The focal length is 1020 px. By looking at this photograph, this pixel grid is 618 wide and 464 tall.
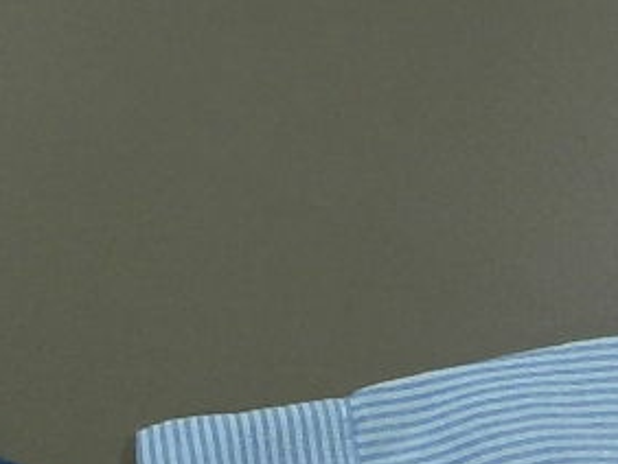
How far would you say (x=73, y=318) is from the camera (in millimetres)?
210

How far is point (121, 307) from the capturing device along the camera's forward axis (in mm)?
213

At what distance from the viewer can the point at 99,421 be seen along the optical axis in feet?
0.663

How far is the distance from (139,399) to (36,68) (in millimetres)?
83

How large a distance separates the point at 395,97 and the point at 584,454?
93mm

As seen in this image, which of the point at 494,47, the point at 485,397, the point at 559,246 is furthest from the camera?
the point at 494,47

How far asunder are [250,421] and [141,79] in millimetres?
86

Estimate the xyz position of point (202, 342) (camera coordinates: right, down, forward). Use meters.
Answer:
(-0.022, 0.023, 0.214)

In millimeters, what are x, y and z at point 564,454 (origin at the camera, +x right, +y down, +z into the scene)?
(52, 45, 215)

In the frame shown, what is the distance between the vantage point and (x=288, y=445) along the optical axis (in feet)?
0.671

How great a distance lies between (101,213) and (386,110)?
74 millimetres

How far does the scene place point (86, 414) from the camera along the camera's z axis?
0.663 feet

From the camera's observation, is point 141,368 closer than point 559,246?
Yes

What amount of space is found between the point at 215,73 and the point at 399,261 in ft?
0.207

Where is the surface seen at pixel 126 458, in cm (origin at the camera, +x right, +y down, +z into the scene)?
(-3.6, 4.5, 20.0)

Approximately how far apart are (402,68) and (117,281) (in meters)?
0.091

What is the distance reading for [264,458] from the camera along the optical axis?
0.202 metres

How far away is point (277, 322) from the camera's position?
21.9 centimetres

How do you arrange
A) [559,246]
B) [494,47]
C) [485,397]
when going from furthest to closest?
[494,47] → [559,246] → [485,397]

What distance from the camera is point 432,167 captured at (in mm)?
244

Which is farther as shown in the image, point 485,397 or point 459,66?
point 459,66

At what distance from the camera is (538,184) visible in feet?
0.813

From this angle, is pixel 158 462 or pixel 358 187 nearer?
pixel 158 462
